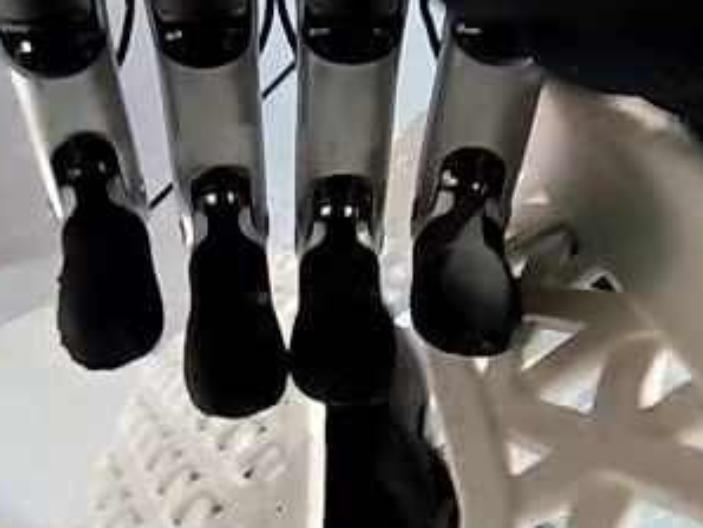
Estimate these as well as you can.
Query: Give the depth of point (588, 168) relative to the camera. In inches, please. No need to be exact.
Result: Approximately 5 inches
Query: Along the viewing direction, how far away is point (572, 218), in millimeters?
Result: Approximately 129 millimeters
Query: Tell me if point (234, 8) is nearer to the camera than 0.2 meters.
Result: Yes
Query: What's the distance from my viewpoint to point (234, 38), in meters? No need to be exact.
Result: Approximately 0.09 meters
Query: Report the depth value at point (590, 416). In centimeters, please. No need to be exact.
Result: Approximately 11 centimeters
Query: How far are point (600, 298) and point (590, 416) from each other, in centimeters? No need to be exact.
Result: Approximately 2 centimeters
